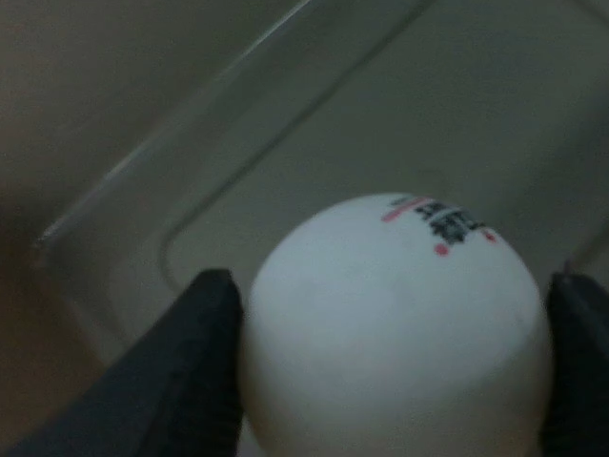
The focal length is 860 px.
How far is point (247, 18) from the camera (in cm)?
31.6
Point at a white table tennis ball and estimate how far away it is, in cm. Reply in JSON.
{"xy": [398, 358], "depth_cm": 9.4}
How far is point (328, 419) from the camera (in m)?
0.094
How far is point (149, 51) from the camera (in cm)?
29.3
